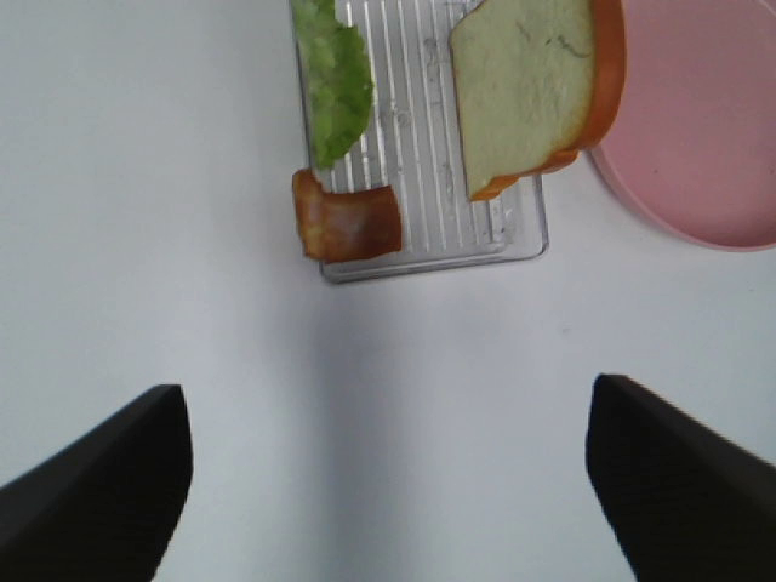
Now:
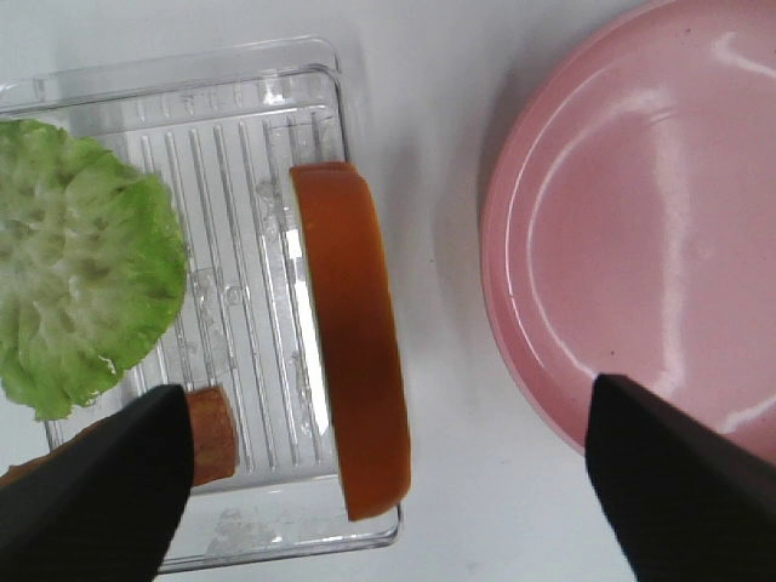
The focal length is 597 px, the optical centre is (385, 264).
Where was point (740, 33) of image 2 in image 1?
out of view
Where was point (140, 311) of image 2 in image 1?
[342, 120]
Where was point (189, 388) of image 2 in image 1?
[369, 187]
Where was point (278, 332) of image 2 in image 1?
[433, 148]
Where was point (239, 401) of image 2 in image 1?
[404, 196]
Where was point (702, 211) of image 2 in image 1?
[711, 79]
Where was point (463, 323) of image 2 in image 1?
hidden
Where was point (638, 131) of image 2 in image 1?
[671, 25]
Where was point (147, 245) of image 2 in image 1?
[351, 72]
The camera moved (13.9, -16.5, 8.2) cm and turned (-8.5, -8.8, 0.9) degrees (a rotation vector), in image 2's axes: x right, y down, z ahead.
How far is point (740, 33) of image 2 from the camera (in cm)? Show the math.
In image 1: out of view, so can't triangulate
Estimated depth: about 25.3 cm
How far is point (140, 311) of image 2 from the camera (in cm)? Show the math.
In image 1: (342, 120)
Lens distortion: small
Corrected for the turn = (342, 120) rotated by (8.5, 8.8, -0.9) degrees = (431, 22)
Disparity in x = 431 - 140 = 291 px
Pixels from centre = 431 - 385 = 46 px
Depth = (focal length * move right - pixels from centre * move ahead) / disparity = (597 * 13.9 - 46 * 8.2) / 291 = (8298.3 - 377.2) / 291 = 7921.1 / 291 = 27.2 cm
